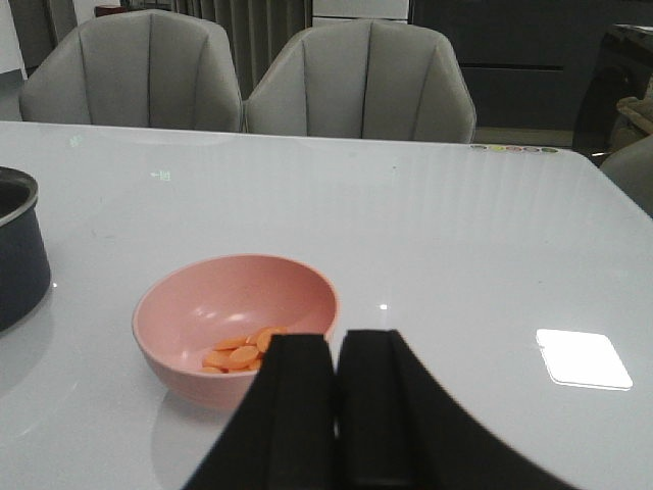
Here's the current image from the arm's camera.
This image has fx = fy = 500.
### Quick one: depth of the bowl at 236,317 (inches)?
15.4 in

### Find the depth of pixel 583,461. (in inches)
11.6 in

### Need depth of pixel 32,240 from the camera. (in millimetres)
398 mm

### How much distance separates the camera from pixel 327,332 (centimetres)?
31.2 cm

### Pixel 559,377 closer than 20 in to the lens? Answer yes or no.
yes

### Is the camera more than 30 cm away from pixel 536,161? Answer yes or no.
yes

